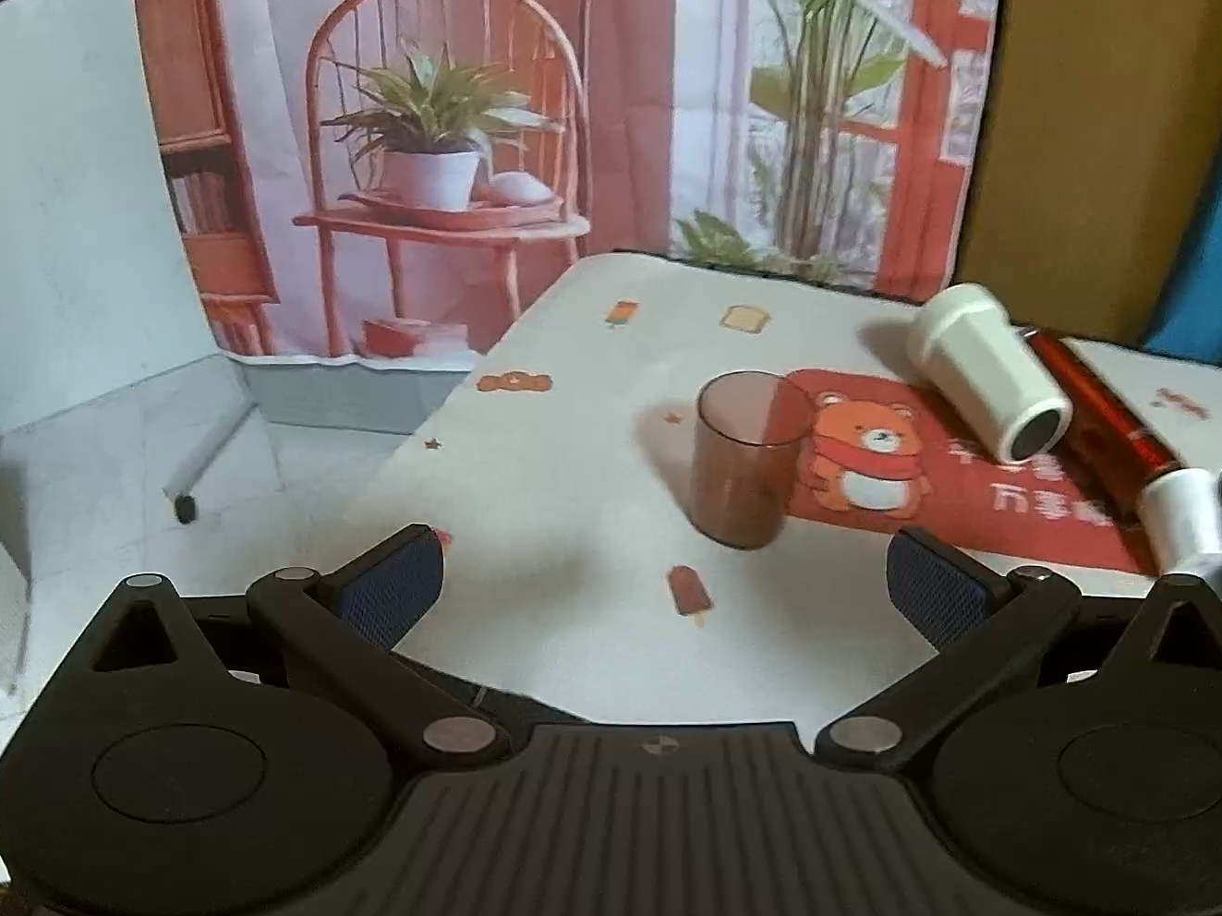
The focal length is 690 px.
[INFO] length estimate for the translucent brown cup at pixel column 753, row 427 (inches): 4
[INFO] the white cup at pixel column 962, row 344 → the translucent brown cup at pixel column 753, row 427 length (inches): 8
[INFO] the translucent brown cup at pixel column 753, row 427 z-depth (inches): 16
